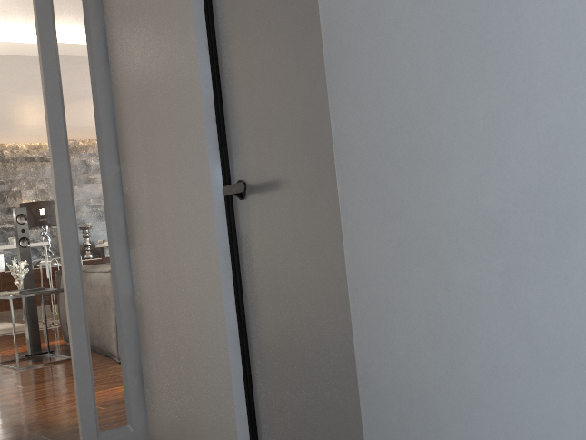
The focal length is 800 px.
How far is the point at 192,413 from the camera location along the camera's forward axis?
2.85 m

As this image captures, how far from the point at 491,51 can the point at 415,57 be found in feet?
0.54

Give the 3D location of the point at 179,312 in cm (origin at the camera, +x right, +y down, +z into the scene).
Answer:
(-40, 33, 288)

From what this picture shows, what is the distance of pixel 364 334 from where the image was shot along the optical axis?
1.33m

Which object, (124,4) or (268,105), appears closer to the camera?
(268,105)

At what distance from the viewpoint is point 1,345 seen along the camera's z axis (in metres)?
8.06

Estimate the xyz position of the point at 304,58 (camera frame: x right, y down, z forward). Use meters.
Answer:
(0.03, -0.39, 1.95)

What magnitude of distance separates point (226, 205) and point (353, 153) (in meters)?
1.19

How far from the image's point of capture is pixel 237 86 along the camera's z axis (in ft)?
7.70

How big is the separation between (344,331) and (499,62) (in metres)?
1.03

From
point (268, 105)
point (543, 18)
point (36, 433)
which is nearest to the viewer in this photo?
point (543, 18)

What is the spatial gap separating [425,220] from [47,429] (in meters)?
3.24

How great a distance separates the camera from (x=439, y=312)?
1138 mm

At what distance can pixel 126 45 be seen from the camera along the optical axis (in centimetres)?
318

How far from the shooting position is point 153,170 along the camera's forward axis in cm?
301

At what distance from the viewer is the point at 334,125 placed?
1.36 m

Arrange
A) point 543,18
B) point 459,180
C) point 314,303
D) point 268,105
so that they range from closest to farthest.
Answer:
point 543,18 < point 459,180 < point 314,303 < point 268,105

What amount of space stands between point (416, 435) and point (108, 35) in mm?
2641

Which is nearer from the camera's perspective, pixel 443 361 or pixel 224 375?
pixel 443 361

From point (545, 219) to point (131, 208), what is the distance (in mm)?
2601

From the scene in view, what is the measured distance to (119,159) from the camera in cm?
346

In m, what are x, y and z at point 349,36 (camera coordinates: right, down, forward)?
(0.09, -0.30, 1.30)
